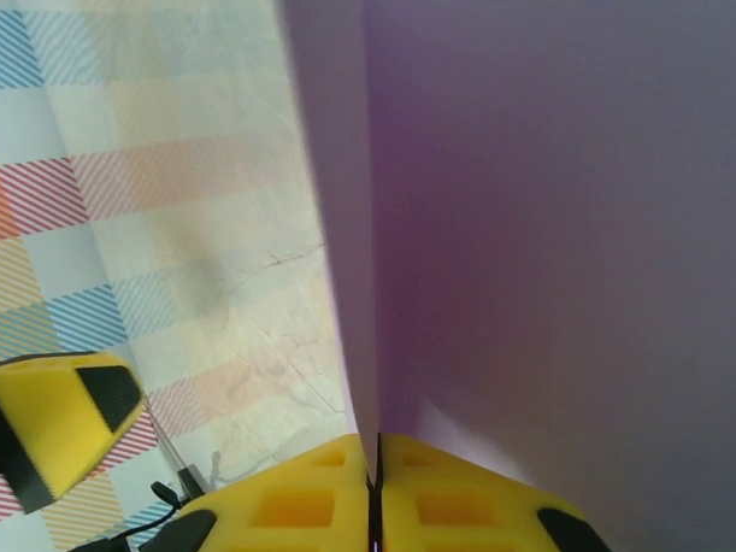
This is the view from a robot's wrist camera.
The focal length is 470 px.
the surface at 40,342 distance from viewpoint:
602 mm
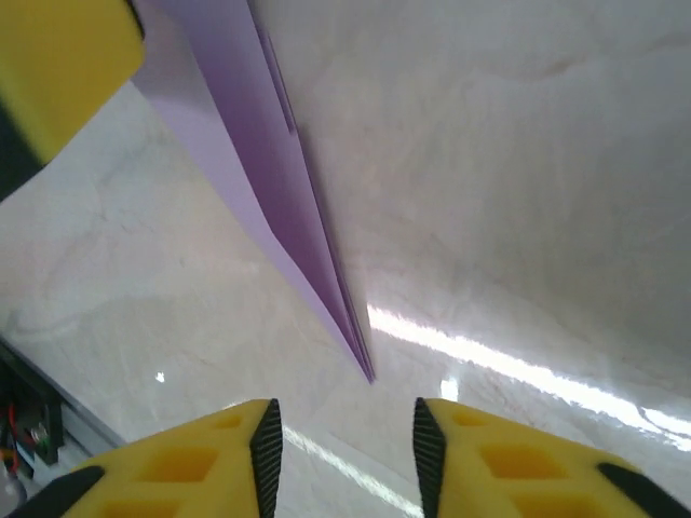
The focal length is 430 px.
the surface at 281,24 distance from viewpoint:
156 mm
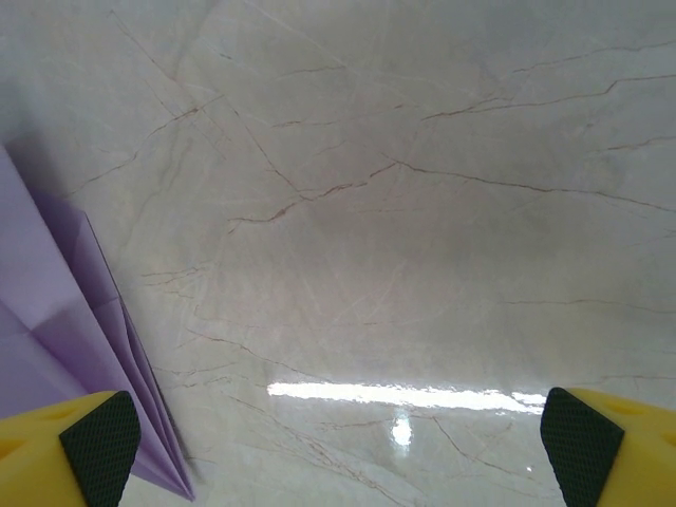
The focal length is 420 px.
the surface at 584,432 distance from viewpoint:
79 mm
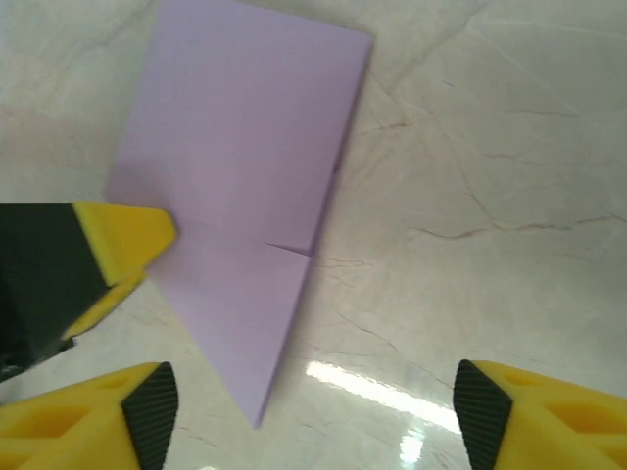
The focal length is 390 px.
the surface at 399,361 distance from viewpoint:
165 mm
